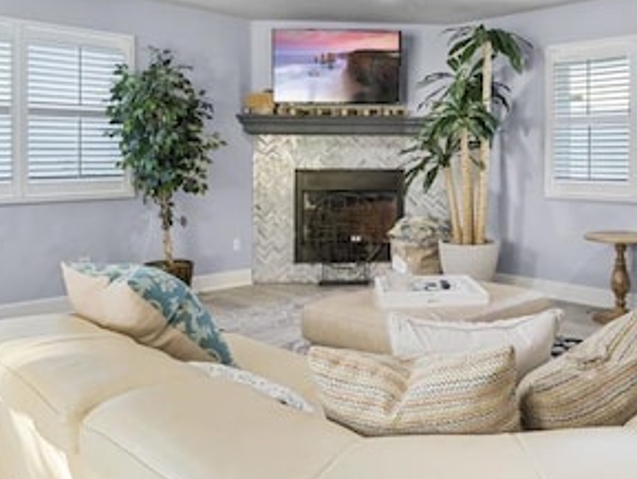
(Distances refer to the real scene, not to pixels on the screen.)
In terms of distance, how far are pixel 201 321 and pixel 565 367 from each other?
117 centimetres

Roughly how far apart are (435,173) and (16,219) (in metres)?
3.12

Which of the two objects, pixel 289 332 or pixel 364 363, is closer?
pixel 364 363

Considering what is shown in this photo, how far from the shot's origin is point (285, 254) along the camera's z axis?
20.4 feet

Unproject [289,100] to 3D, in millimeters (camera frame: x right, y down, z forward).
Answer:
(-231, -1260, 5877)

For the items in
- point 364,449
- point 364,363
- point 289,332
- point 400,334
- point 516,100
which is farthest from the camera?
point 516,100

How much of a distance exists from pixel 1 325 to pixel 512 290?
7.89ft

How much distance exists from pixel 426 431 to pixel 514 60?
444 cm

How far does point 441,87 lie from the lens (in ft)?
19.2

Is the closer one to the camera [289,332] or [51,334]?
[51,334]

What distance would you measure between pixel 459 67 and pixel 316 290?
90.0 inches

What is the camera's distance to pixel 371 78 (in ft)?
19.0

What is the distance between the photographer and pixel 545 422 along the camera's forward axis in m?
1.26

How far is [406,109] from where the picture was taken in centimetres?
591

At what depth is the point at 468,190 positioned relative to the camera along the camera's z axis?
5194 millimetres

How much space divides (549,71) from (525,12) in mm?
599

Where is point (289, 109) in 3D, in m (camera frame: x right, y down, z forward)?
(-0.23, -1.19, 5.92)

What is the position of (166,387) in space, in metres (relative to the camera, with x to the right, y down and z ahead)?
(-0.28, 0.28, 1.40)

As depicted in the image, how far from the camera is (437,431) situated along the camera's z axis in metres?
1.18

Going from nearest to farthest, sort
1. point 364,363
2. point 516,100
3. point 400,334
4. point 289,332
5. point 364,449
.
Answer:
1. point 364,449
2. point 364,363
3. point 400,334
4. point 289,332
5. point 516,100

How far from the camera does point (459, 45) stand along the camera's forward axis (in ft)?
16.9

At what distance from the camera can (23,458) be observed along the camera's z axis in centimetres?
212

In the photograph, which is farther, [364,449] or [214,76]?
[214,76]
